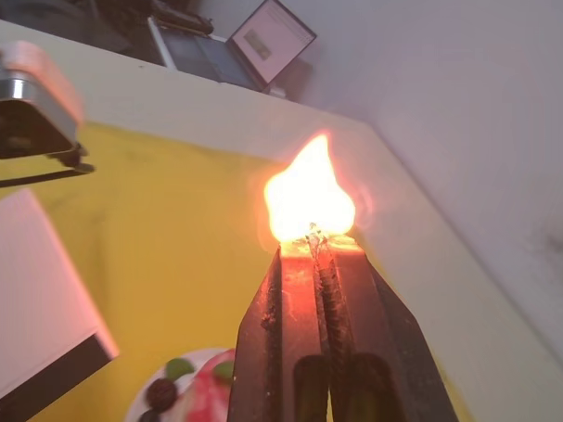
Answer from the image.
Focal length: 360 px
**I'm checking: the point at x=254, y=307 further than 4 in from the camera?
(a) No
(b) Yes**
(a)

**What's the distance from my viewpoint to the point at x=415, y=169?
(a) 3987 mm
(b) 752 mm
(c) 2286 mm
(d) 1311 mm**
(b)

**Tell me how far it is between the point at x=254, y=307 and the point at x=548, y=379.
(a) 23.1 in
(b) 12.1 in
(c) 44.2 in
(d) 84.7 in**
(a)

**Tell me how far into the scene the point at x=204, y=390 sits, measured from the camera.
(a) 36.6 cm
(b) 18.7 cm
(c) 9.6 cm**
(b)

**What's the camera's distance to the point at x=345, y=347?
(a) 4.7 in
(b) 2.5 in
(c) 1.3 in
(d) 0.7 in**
(b)

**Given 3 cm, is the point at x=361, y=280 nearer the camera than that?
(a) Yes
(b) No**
(b)

